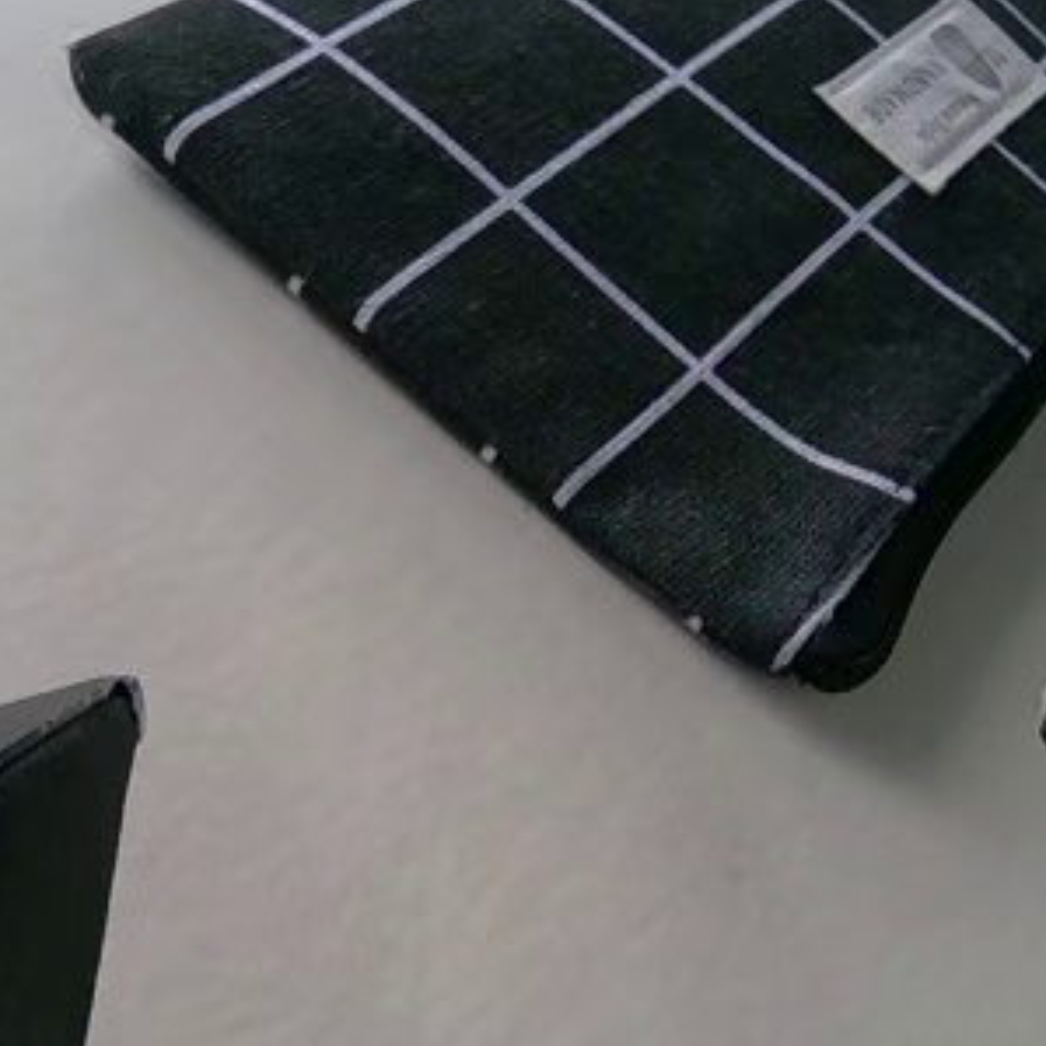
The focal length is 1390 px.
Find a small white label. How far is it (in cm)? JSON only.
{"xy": [949, 78], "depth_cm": 22.9}
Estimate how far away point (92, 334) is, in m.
0.168
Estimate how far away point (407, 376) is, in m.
0.177
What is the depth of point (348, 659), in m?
0.157
